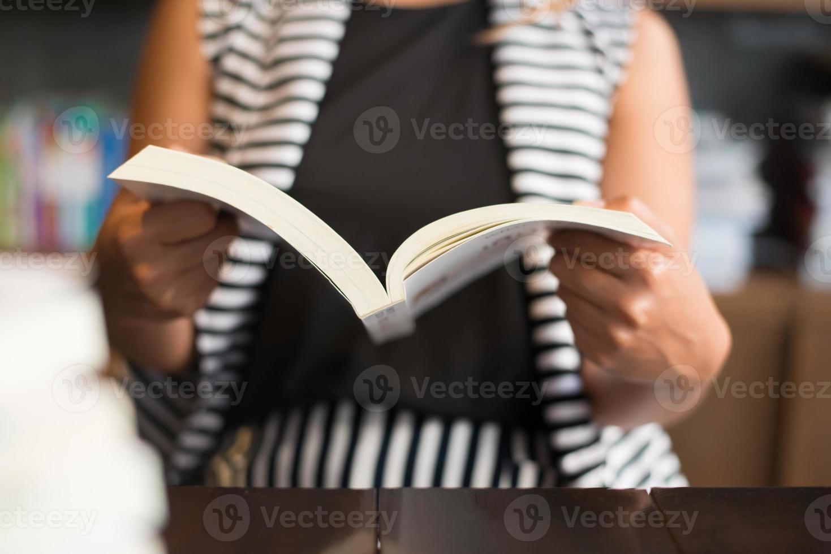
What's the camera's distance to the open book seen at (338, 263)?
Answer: 48.9 cm
